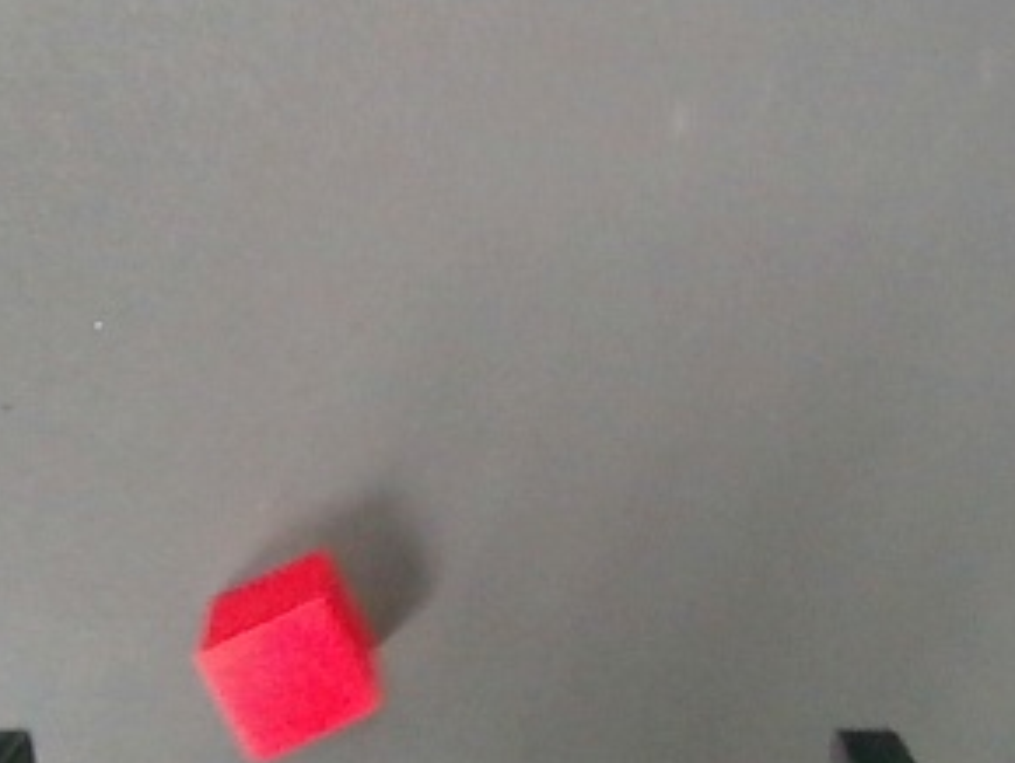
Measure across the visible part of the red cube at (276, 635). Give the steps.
True size ~ 4.6 cm
Opposite edges: (249, 581), (326, 734)
Apparent size = sqrt((326 - 249)**2 + (734 - 581)**2) = 171 px
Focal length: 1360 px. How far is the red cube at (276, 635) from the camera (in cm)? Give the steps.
Depth = focal length * true size / apparent size = 1360 * 4.6 / 171 = 36.6 cm
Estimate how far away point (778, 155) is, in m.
0.372
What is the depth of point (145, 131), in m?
0.354
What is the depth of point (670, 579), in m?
0.391
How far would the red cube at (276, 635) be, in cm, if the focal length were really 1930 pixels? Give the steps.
Depth = focal length * true size / apparent size = 1930 * 4.6 / 171 = 51.9 cm
